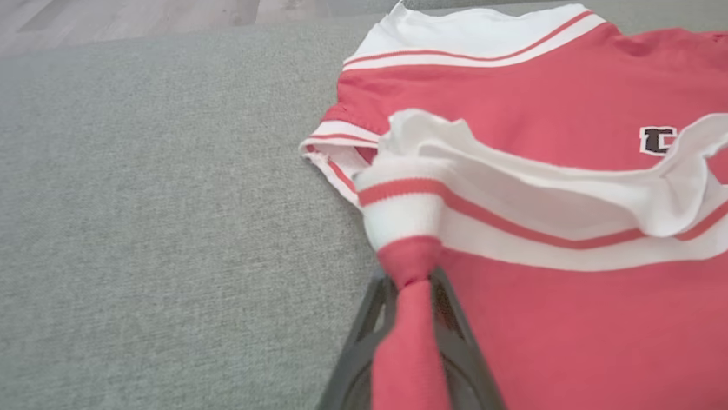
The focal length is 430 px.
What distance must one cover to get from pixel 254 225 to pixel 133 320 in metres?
0.052

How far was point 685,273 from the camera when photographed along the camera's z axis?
12.5 cm

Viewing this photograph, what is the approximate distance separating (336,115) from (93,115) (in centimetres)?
13.8

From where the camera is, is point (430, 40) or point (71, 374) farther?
point (430, 40)

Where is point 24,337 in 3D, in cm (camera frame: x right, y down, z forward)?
(-11.1, 4.4, 14.4)

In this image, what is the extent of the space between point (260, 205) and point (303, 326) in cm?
6.0

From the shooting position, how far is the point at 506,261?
13.0 cm

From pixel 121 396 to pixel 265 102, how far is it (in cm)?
15.7

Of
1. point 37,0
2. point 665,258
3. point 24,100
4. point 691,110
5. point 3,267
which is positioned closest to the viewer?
point 665,258

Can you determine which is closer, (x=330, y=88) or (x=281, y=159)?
(x=281, y=159)

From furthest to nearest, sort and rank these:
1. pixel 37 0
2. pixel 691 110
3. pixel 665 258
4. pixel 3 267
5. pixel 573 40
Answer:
pixel 37 0 > pixel 573 40 > pixel 691 110 > pixel 3 267 > pixel 665 258

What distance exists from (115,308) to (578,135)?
0.652ft

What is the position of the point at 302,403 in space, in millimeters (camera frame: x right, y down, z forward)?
(-18, 57, 120)

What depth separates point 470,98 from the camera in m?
0.210

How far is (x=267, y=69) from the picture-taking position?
270mm

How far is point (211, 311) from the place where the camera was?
144 millimetres

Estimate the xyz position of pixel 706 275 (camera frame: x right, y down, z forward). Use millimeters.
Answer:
(111, 23, 124)

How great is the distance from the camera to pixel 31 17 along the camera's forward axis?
146.9 centimetres

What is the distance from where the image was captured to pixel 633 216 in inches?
5.20

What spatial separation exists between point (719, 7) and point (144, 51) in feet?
1.474

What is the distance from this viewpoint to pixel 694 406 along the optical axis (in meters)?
0.097

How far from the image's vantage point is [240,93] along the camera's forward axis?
0.247m

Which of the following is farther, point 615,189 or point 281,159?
point 281,159
